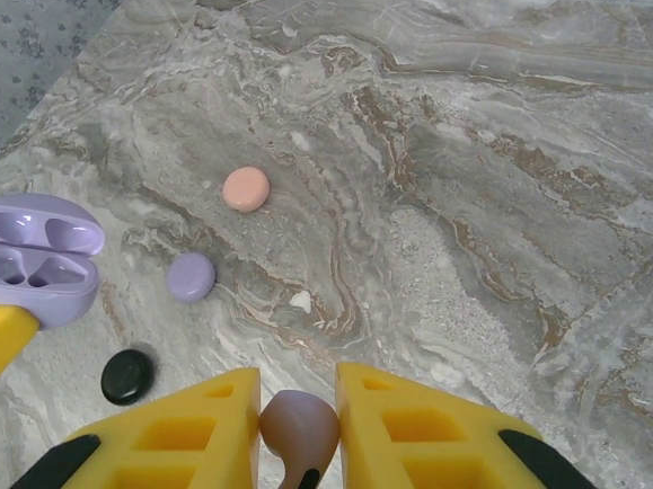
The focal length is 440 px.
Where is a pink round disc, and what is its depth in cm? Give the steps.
Location: (245, 190)
Edge pixels: (236, 208), (256, 168)
Size in pixels = sqrt((256 - 236)**2 + (208 - 168)**2) = 45 px
Physical size ~ 4.7 cm
Depth = focal length * physical size / size in pixels = 440 * 4.7 / 45 = 46.0 cm
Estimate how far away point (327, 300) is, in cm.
39.1
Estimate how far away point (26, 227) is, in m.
0.165
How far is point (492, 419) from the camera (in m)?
0.066
